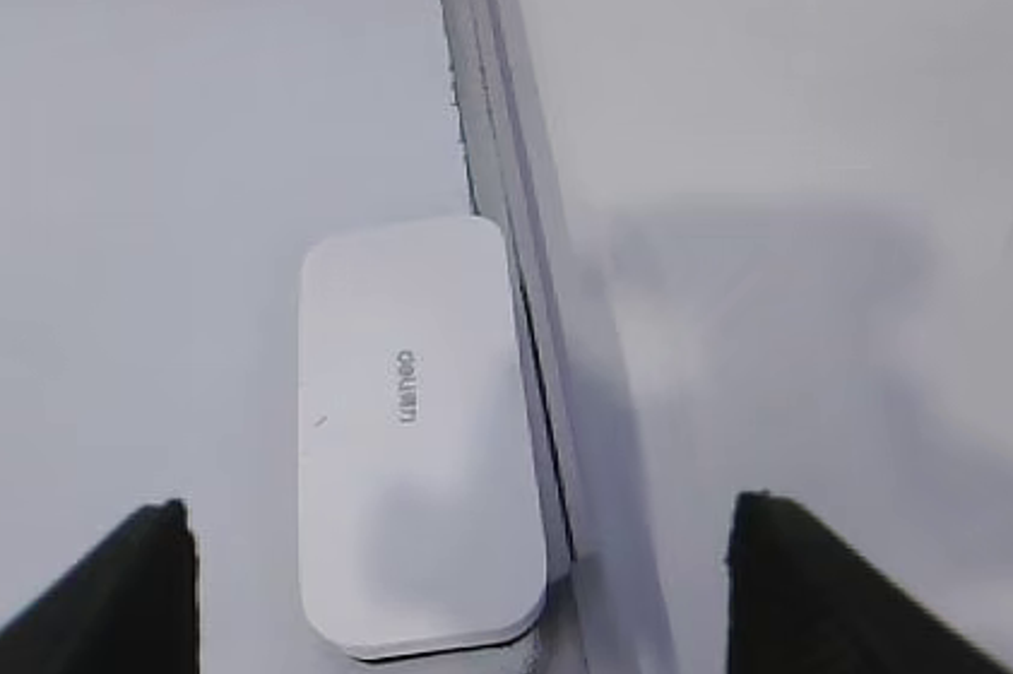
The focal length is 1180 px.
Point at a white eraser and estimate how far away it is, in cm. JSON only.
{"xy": [415, 432], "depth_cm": 29.2}
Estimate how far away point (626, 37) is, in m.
0.416
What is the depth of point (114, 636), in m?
0.094
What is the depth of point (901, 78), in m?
0.392
